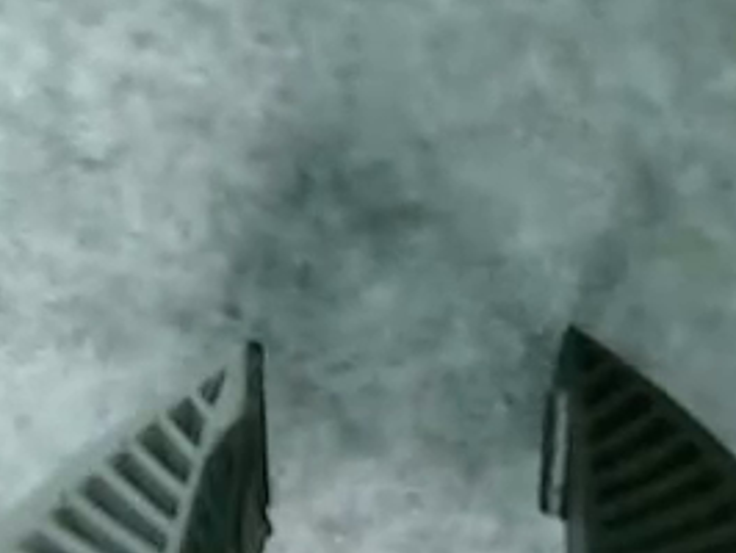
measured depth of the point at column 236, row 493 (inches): 4.3
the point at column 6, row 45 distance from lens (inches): 4.4
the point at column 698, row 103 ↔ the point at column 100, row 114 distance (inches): 2.1
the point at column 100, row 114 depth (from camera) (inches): 4.4
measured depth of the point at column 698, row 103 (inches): 4.4
